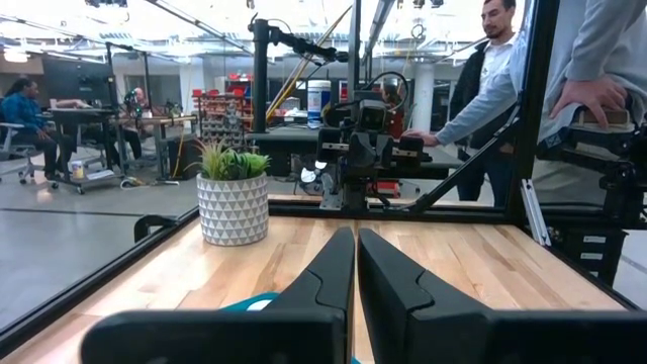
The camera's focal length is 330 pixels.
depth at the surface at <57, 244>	223 centimetres.
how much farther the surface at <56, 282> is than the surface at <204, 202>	136 centimetres.
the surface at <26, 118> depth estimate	323 centimetres.
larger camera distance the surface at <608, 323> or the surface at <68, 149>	The surface at <68, 149>.
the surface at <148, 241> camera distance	46 centimetres.
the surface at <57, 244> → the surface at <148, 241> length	242 centimetres.
